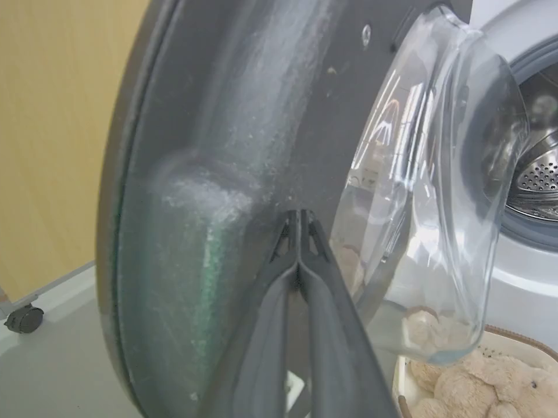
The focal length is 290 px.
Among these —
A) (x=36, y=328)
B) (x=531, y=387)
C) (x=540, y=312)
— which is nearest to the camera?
(x=531, y=387)

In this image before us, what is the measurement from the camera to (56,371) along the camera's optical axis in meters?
0.628

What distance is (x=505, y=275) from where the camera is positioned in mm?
482

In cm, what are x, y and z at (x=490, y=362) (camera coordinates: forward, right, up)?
(43.4, 34.9, -25.7)

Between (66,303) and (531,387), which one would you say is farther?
(66,303)

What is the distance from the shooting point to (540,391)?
0.378 meters

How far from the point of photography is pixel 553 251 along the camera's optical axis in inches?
16.86

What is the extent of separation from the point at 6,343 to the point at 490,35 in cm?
114.4

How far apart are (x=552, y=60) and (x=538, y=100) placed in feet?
0.206

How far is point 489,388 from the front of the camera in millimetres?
426

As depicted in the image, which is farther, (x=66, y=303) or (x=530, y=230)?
(x=66, y=303)

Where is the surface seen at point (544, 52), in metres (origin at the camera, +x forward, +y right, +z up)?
(0.327, 0.354, 0.210)

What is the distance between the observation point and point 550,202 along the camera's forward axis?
42.2 cm

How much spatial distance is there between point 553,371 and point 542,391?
8.3 cm

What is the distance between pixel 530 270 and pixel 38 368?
1.011 m

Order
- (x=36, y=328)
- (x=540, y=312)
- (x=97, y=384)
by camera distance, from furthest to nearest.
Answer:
(x=36, y=328) > (x=97, y=384) > (x=540, y=312)

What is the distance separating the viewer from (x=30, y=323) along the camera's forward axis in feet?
2.342

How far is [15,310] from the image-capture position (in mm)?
719

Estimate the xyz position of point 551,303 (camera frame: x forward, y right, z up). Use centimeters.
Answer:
(44.8, 48.0, -16.9)

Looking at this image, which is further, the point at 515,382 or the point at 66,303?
the point at 66,303

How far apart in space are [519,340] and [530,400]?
12.5 centimetres

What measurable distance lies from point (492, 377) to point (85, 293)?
0.960 m

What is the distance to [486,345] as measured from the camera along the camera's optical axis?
1.638ft
